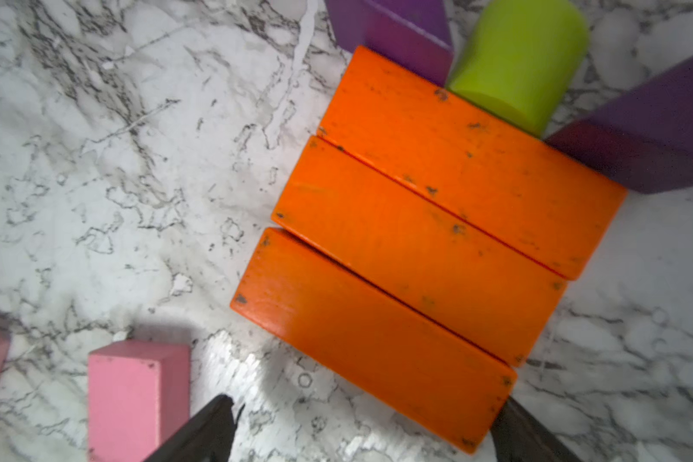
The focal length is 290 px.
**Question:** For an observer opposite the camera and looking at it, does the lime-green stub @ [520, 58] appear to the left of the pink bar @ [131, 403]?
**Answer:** Yes.

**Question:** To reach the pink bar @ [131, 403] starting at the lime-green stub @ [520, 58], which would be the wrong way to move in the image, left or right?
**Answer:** Right.

